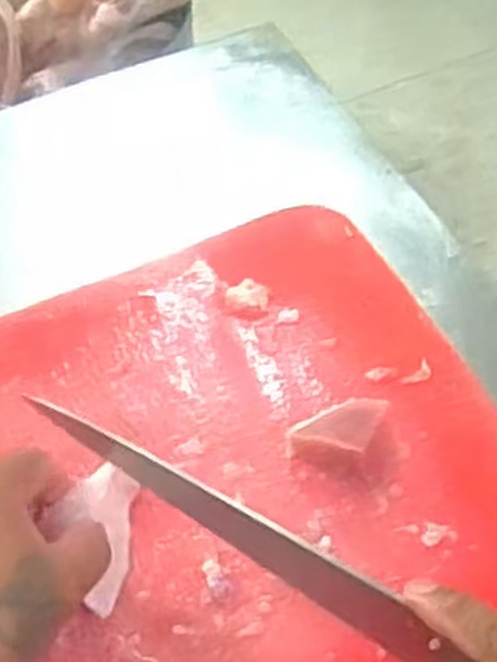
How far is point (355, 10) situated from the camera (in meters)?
2.49

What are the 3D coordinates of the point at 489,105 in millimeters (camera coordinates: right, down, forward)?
(547, -507, 2286)

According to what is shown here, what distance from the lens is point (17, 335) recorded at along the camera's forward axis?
0.60 metres

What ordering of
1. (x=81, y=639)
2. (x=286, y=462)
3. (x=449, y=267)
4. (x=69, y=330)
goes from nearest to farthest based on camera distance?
(x=81, y=639) → (x=286, y=462) → (x=69, y=330) → (x=449, y=267)

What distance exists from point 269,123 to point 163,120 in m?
0.08

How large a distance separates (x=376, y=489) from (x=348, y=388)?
71 mm

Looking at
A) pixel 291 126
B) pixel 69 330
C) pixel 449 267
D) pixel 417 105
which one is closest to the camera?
pixel 69 330

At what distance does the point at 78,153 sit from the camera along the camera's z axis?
0.76m

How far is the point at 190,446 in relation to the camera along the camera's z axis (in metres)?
0.53

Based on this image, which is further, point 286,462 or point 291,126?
point 291,126

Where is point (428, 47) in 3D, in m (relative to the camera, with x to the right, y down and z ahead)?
(0.440, -0.685, 2.470)

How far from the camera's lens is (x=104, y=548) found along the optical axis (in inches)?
17.59

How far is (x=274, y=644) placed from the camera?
1.496 ft

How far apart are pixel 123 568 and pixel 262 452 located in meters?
0.10

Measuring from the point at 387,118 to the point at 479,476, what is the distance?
200.9cm

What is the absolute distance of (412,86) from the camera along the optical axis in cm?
249.9

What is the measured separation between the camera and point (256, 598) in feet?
1.56

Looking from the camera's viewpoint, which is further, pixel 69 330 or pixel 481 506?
pixel 69 330

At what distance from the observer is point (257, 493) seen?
514 millimetres

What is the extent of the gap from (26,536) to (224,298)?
229mm

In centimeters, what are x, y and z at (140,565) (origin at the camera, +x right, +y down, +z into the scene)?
(-5.6, 12.1, 48.5)

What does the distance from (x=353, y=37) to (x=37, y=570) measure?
2.26 meters

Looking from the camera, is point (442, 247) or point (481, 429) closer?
point (481, 429)
